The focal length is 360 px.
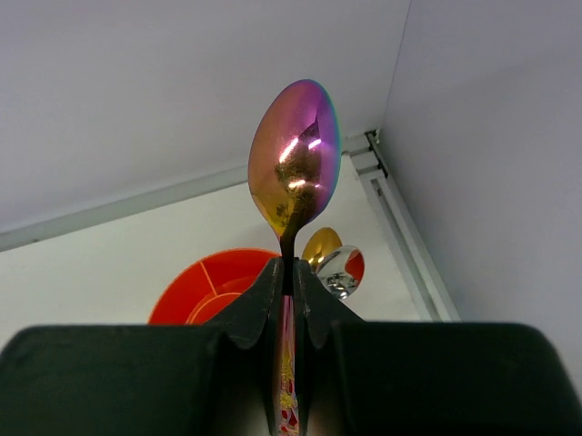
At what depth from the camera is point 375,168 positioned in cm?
45.7

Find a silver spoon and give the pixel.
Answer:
(342, 271)

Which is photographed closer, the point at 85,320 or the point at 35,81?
the point at 35,81

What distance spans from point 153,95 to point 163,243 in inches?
6.44

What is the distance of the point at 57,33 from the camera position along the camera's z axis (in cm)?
26.2

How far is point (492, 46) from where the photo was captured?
0.799 ft

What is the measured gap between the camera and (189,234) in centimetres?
41.1

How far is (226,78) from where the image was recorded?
0.338 m

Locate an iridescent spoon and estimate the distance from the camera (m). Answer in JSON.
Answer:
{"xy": [296, 154], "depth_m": 0.121}

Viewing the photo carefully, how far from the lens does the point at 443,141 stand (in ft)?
1.089

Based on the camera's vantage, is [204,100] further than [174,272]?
No

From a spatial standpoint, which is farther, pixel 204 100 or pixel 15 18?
pixel 204 100

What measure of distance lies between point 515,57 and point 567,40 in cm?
3.7

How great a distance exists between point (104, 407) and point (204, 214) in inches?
15.78

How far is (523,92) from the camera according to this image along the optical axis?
22.9 centimetres

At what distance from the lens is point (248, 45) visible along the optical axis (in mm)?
315

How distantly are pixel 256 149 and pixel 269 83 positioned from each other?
254mm

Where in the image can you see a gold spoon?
(320, 245)

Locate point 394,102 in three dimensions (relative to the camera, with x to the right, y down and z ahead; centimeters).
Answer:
(12.2, -13.1, 40.9)

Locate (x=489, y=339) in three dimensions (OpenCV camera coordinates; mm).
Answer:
(19, 11, 33)
